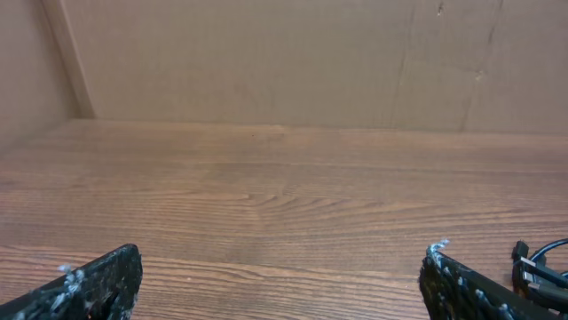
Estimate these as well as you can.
Q: Of point <505, 74> and point <404, 180>, which has the smaller depth?
A: point <404, 180>
Q: Of point <171, 269> and point <252, 38>, which has the smaller depth?
A: point <171, 269>
Q: Of point <242, 219> and point <414, 255>, which has the smaller depth?
A: point <414, 255>
Q: How far does the camera sit from point <255, 36>?
A: 55.0 cm
Q: Roughly how far is point <242, 219> from point <255, 36> in the actual scene?
A: 36.1 cm
